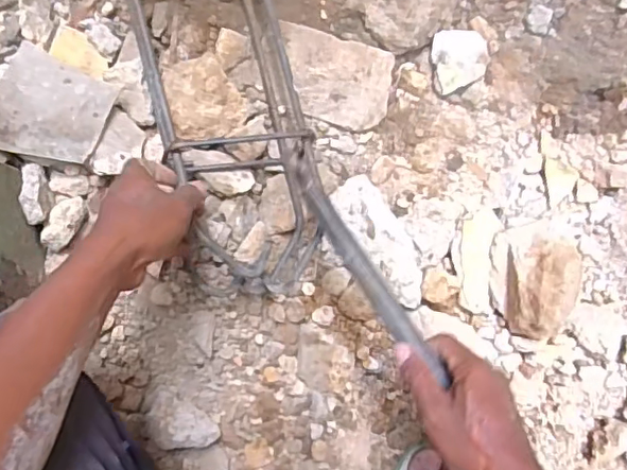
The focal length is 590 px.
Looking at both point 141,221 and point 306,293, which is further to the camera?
point 306,293

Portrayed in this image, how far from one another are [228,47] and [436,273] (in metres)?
0.341

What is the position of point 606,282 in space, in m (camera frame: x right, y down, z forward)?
(0.340, 0.056, 0.716)

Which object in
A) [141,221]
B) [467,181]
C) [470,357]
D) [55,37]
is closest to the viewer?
[141,221]

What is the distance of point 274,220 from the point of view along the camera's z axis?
25.38 inches

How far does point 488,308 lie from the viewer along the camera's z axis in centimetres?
70.3

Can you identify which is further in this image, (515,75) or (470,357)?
(515,75)

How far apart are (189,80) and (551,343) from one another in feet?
1.641

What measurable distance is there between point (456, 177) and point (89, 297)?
1.485 feet

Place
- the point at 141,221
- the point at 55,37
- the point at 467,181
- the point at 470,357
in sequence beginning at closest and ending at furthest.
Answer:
the point at 141,221, the point at 470,357, the point at 55,37, the point at 467,181

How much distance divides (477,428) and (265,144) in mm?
352

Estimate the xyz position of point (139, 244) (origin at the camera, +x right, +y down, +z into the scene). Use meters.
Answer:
(-0.127, 0.007, 0.426)

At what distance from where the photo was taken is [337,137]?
2.168ft

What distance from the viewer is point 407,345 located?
1.652 feet

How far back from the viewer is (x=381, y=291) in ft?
1.696

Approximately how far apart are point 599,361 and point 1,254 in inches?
24.83

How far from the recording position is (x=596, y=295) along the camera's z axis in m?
0.718

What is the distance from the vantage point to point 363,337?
0.692 metres

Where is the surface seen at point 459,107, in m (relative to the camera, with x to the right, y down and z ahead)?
(0.158, -0.138, 0.657)

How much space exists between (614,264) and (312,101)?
1.308 feet

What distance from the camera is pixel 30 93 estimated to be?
60.1 centimetres

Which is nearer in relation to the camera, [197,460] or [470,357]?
[470,357]

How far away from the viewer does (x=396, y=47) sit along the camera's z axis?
64.9 centimetres
